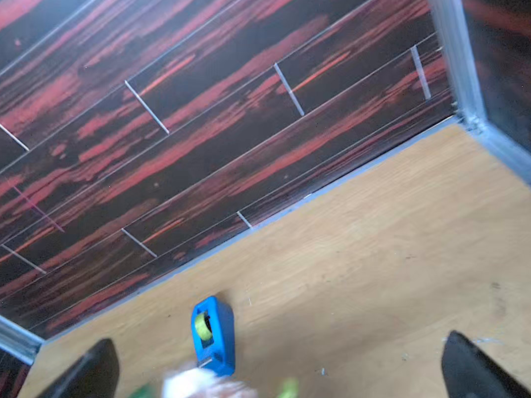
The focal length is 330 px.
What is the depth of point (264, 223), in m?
0.73
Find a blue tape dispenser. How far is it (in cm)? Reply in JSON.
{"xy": [213, 316], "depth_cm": 55.3}
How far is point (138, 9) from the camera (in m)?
0.50
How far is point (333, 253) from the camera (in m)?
0.57
